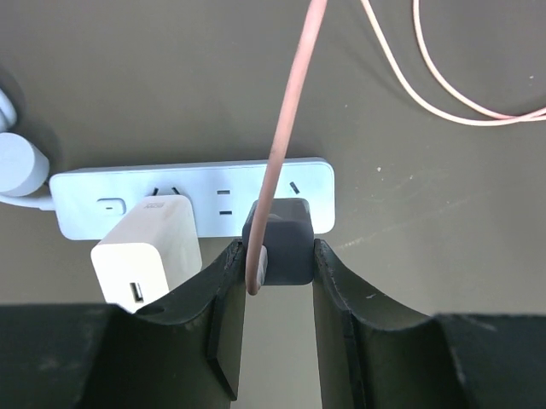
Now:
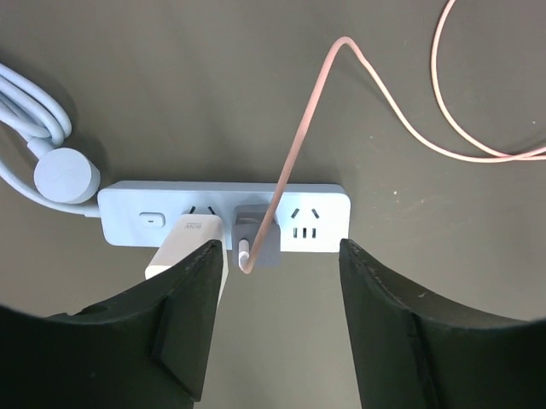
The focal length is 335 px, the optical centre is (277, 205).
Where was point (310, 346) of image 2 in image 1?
[303, 350]
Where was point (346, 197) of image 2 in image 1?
[330, 170]
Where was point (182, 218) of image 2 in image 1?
[143, 200]
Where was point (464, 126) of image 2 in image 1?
[456, 84]
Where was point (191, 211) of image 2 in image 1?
[154, 193]
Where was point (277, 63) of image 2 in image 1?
[243, 25]
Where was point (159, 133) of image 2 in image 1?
[119, 112]
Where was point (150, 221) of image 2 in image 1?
[109, 208]
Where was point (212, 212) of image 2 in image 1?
[177, 192]
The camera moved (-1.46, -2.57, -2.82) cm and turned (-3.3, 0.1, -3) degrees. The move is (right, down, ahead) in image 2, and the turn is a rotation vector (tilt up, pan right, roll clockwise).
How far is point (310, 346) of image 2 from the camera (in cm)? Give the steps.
Same point in image 1: (303, 350)
Lens distortion: small
Corrected for the turn = (303, 350) rotated by (3.3, -0.1, 3) degrees = (295, 329)
Disparity in y = 329 - 346 = -17 px
Pixels from centre = 329 - 205 = 124 px
Depth = (focal length * move down - pixels from centre * move ahead) / disparity = (335 * (-2.57) - 124 * (-2.82)) / (-17) = (-860.95 - (-349.68)) / (-17) = -511.27 / (-17) = 30.1 cm
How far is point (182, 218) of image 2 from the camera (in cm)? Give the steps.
Same point in image 1: (143, 200)
Lens distortion: small
Corrected for the turn = (143, 200) rotated by (3.3, -0.1, 3) degrees = (143, 174)
Disparity in y = 174 - 218 = -44 px
Pixels from centre = 174 - 205 = -31 px
Depth = (focal length * move down - pixels from centre * move ahead) / disparity = (335 * (-2.57) - (-31) * (-2.82)) / (-44) = (-860.95 - 87.42) / (-44) = -948.37 / (-44) = 21.6 cm
